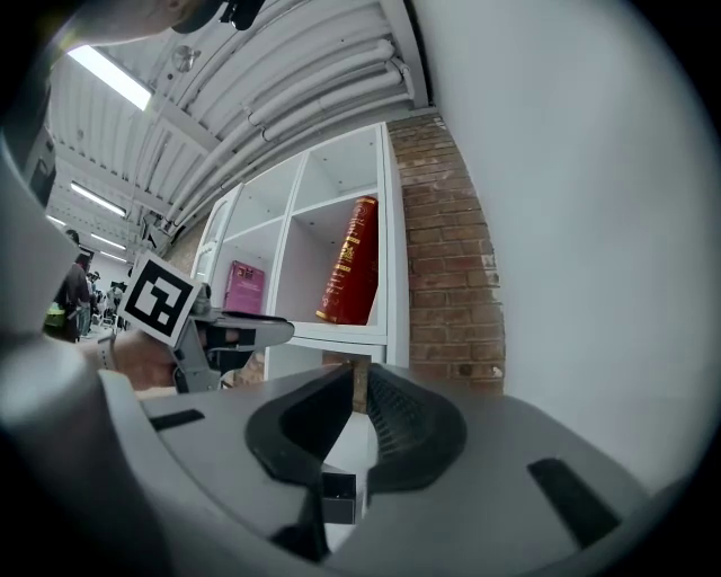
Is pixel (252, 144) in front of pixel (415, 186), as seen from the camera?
No.
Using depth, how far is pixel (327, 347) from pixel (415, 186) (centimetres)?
71.6 centimeters.
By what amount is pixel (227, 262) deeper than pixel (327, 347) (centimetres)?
30.7 centimeters.
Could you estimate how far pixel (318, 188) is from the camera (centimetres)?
57.0 centimeters.
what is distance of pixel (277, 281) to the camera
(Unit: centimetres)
40.1 centimeters.
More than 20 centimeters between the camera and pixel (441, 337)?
Yes.
